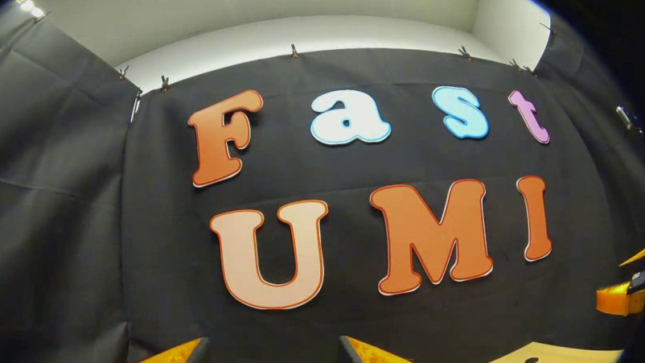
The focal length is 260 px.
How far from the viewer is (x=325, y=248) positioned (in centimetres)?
62.3

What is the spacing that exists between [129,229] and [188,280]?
27.7cm

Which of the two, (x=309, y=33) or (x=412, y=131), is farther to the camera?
(x=309, y=33)

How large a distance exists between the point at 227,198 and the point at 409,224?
1.606 ft

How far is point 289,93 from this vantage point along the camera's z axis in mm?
790

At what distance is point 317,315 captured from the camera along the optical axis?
1.868 feet

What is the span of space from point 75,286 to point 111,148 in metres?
0.571

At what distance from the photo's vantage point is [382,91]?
785 millimetres

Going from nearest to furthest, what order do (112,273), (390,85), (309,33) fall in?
(112,273) → (390,85) → (309,33)

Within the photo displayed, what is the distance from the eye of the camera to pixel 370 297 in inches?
23.17

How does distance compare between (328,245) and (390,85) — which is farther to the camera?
(390,85)

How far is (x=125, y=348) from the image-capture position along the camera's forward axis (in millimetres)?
419

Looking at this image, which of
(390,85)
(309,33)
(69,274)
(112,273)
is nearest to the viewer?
(69,274)

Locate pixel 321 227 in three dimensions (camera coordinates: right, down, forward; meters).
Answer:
(-0.002, 0.130, 0.639)

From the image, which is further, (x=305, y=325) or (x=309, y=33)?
(x=309, y=33)

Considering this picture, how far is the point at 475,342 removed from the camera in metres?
0.550

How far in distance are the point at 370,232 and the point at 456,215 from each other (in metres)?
0.246

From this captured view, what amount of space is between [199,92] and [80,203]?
0.600 metres

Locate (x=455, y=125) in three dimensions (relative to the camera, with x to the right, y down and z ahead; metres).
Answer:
(0.429, -0.220, 0.735)

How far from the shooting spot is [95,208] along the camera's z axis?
0.561 meters

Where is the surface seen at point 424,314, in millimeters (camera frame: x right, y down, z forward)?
(296, 382, 574)

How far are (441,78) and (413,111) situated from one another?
0.261 m

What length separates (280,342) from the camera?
53.9 centimetres
